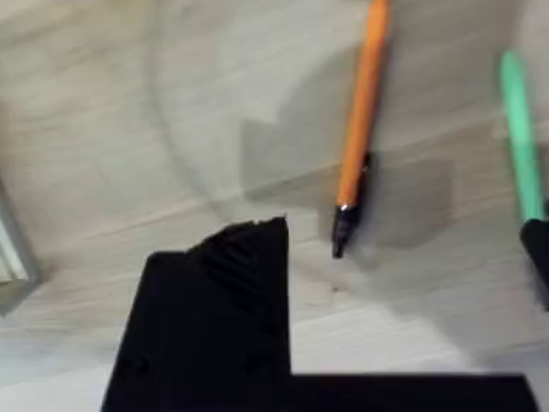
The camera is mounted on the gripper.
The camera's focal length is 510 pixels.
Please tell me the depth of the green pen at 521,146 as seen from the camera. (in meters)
0.255 meters.
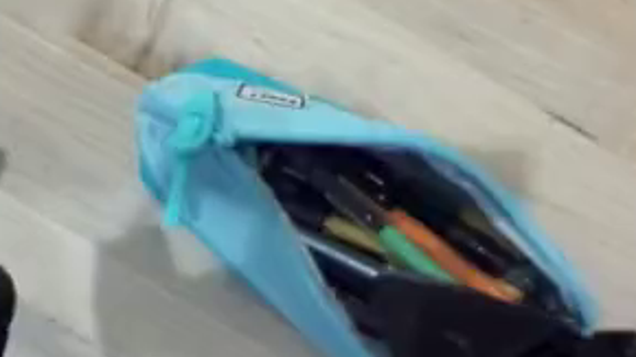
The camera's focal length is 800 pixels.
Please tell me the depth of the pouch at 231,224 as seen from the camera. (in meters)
0.367 meters.
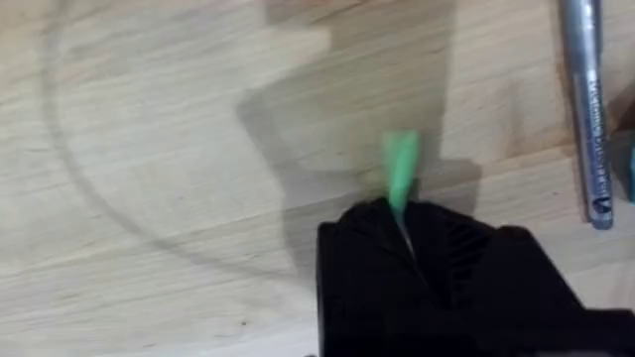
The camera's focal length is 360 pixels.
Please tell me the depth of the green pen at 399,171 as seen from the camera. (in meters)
0.197 meters.
